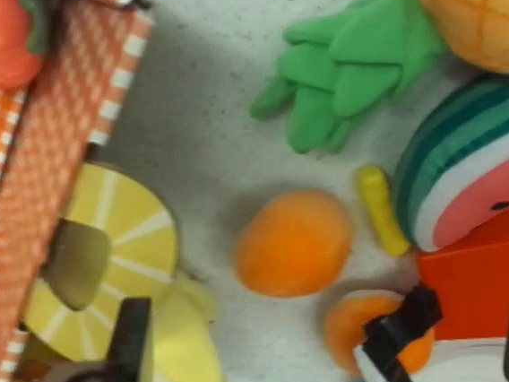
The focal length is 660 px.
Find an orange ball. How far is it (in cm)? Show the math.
Pixel: (296, 240)
Opposite edges: (237, 243), (351, 243)
Apparent span = 351 − 237 = 114 px
Real span ≈ 5.3 cm
Distance = focal length × real span ÷ apparent span = 660 × 5.3 ÷ 114 = 30.7 cm
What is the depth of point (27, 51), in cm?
23.1
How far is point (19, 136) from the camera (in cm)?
28.7
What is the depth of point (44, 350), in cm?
33.2
